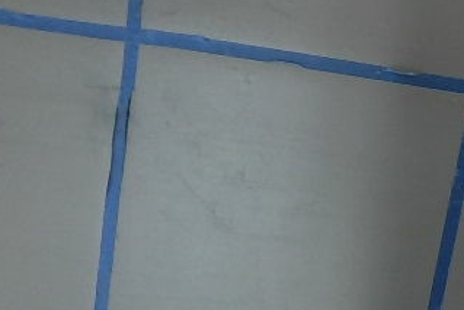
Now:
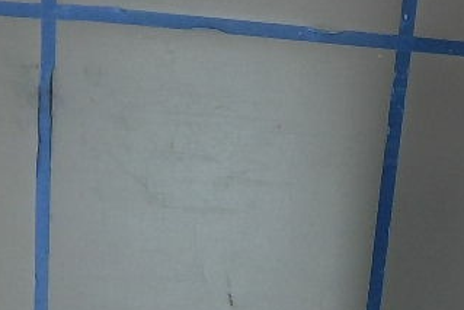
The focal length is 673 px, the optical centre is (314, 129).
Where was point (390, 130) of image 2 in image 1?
[458, 172]
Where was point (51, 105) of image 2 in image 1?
[127, 126]
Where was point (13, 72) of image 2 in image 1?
[92, 91]
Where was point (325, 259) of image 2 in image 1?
[384, 293]
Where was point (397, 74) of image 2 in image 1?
out of view
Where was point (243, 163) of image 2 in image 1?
[311, 195]
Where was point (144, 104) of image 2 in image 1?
[219, 131]
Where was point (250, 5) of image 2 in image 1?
[332, 42]
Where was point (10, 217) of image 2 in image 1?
[77, 233]
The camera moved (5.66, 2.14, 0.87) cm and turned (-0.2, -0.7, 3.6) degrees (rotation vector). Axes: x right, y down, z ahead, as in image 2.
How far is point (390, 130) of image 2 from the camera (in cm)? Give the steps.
In image 1: (458, 172)
Lens distortion: small
Without the rotation = (458, 172) rotated by (0.2, 0.7, -3.6) degrees = (469, 160)
Disparity in x = 469 − 390 = 79 px
Pixels from centre = 469 − 314 = 155 px
Depth = (focal length × move right − pixels from centre × move ahead) / disparity = (673 × 5.66 − 155 × 0.87) / 79 = (3809.18 − 134.85) / 79 = 3674.33 / 79 = 46.5 cm
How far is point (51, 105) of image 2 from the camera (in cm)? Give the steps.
In image 1: (127, 126)
Lens distortion: small
Without the rotation = (127, 126) rotated by (0.2, 0.7, -3.6) degrees = (136, 135)
Disparity in x = 136 − 51 = 85 px
Pixels from centre = 136 − 314 = -178 px
Depth = (focal length × move right − pixels from centre × move ahead) / disparity = (673 × 5.66 − (-178) × 0.87) / 85 = (3809.18 − (-154.86)) / 85 = 3964.04 / 85 = 46.6 cm
